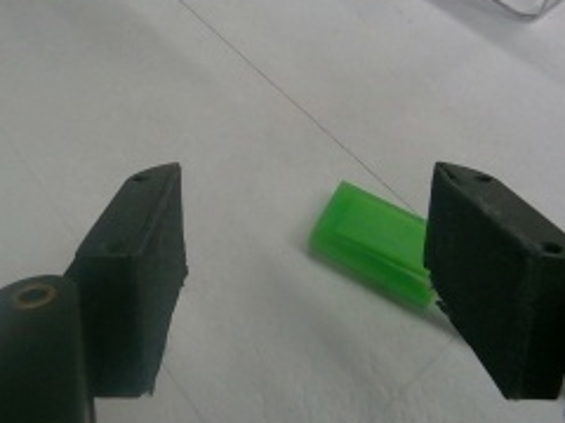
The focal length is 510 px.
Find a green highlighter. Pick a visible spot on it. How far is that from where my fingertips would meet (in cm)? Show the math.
Where the fingertips would meet: at (300, 203), depth ≈ 11.2 cm
Green highlighter: at (366, 236), depth ≈ 15.1 cm
Forward = object depth - fingertip depth = 15.1 - 11.2 = 3.9 cm
Right of the fingertips ≈ 2.2 cm
Down from the fingertips ≈ 1.2 cm
Total distance = √(forward² + right² + down²) = √(3.9² + 2.2² + 1.2²) = 4.6 cm
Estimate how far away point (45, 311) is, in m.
0.064
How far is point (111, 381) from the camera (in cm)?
7.4
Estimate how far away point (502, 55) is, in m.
0.206
